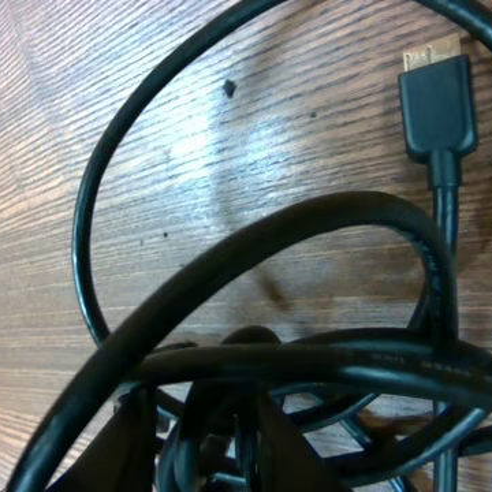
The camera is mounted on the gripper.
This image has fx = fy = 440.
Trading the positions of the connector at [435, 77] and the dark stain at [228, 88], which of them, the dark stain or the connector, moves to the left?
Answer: The connector
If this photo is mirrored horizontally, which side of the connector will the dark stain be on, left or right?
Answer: Right
